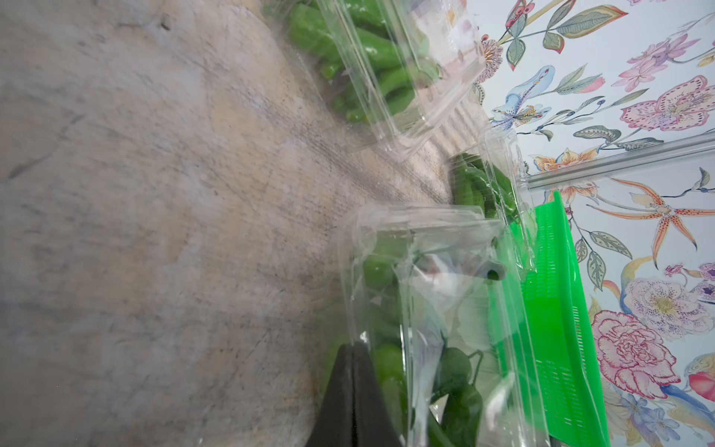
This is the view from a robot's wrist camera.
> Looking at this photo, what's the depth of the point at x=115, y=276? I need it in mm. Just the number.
86
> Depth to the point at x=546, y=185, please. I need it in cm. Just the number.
75.0
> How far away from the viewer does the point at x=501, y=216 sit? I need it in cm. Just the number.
28.9
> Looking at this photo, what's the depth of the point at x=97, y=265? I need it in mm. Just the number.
84
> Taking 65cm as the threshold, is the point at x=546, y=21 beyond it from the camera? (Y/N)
N
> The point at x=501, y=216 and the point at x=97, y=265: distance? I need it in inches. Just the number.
12.9
